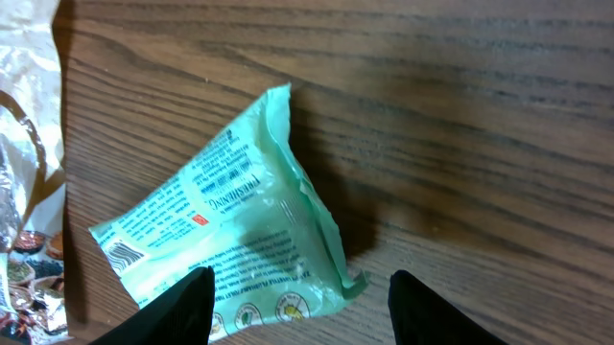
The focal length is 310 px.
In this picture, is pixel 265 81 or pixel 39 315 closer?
pixel 265 81

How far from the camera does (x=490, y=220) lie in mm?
104

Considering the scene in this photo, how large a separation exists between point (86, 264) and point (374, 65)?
0.644 feet

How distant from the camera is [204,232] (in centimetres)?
11.7

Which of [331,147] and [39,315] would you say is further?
[39,315]

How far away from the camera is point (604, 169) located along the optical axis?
91 millimetres

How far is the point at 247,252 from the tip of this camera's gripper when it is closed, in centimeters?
2.6

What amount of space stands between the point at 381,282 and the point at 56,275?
18.1 cm

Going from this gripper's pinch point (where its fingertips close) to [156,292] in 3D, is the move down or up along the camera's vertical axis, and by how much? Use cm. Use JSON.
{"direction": "down", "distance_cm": 1.9}

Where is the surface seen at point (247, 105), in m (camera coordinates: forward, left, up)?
(0.127, 0.023, 0.027)

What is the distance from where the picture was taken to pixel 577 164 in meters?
0.093

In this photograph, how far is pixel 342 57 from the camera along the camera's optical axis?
110 mm

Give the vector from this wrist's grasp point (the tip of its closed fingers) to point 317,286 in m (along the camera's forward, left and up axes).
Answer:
(0.006, -0.004, -0.002)

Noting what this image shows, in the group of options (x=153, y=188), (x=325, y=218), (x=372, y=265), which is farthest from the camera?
(x=153, y=188)

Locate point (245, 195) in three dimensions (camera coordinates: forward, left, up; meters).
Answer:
(0.105, 0.020, -0.008)

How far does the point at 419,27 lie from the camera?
0.329 ft

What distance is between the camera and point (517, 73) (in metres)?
0.094

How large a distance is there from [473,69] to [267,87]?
7.2 cm

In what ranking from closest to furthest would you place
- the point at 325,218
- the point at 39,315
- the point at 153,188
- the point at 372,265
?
the point at 325,218 → the point at 372,265 → the point at 153,188 → the point at 39,315

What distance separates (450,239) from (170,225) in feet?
0.342

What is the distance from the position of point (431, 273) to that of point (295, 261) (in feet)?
0.170

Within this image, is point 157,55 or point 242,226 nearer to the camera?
point 242,226

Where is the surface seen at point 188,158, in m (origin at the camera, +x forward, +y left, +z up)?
(0.143, 0.053, 0.006)

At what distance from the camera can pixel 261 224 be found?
10.6 centimetres

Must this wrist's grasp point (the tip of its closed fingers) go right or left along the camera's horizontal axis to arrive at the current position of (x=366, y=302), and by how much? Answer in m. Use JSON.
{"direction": "right", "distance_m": 0.025}

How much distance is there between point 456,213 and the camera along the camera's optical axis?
107mm
